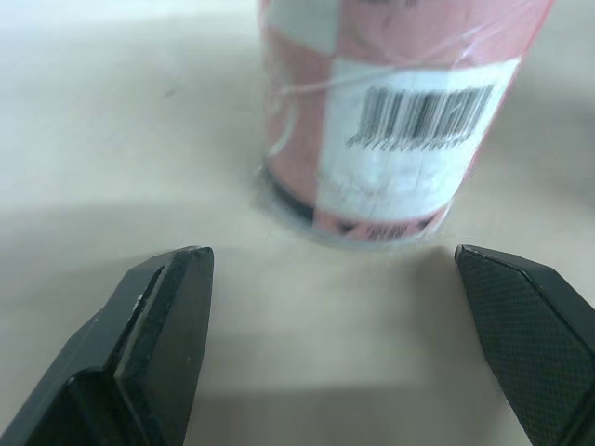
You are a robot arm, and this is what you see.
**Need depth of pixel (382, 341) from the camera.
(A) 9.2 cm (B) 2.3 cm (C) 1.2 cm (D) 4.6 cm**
A

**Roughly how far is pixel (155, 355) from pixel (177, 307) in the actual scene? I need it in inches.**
0.5 in

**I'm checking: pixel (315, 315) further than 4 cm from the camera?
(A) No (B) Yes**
B

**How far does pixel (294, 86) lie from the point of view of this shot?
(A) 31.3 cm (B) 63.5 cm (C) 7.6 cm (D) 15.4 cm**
C

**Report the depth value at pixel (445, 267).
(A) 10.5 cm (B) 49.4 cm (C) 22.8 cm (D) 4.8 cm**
A

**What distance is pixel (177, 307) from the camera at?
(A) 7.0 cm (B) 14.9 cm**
A

